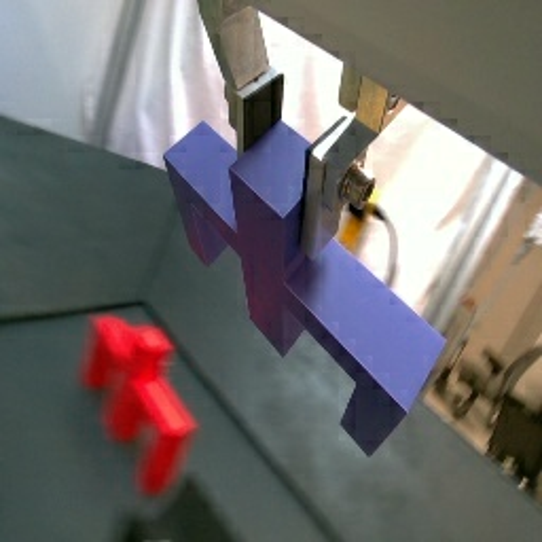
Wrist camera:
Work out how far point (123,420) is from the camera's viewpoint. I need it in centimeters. Roughly 38.0 cm from the viewpoint.
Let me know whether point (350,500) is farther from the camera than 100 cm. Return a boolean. false
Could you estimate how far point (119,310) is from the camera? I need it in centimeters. Point (119,310) sits about 56.2 cm away.
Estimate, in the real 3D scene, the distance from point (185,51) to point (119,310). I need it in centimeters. Looks like 48.7 cm.
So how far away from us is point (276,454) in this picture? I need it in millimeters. 477 mm.
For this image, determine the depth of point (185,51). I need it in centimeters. 77.0 cm, roughly.
